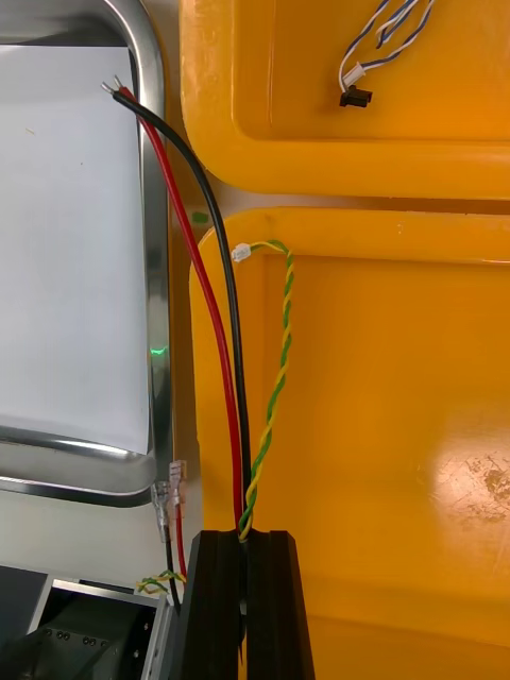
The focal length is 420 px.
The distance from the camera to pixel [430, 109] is 17 cm.
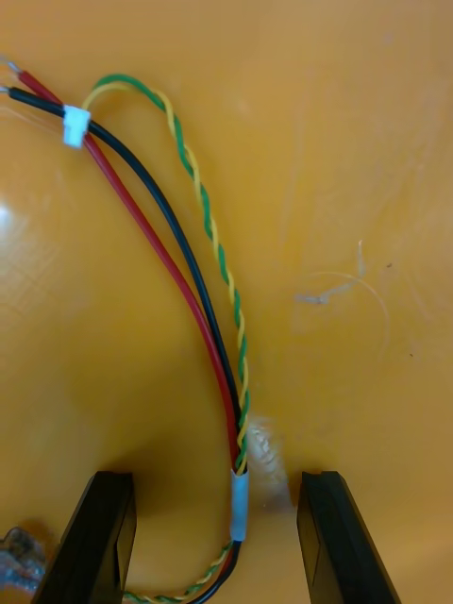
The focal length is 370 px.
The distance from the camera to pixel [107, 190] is 7 cm.
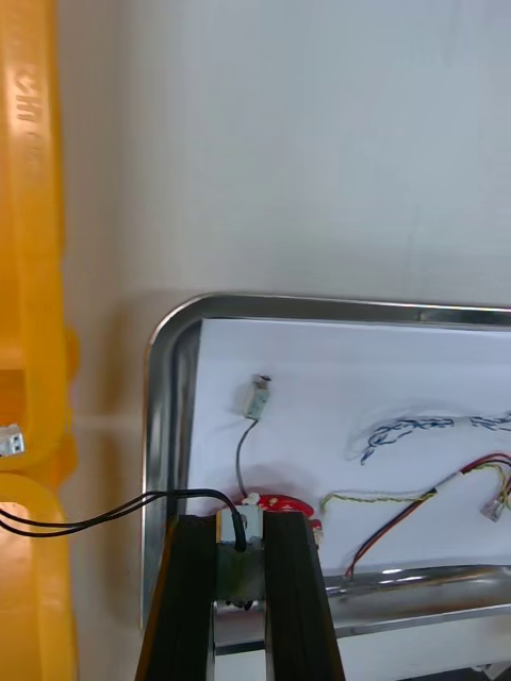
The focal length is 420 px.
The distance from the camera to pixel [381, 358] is 28 cm.
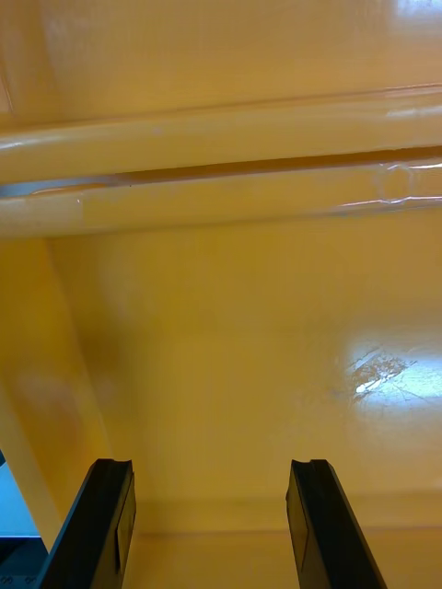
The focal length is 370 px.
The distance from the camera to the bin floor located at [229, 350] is 22 cm.
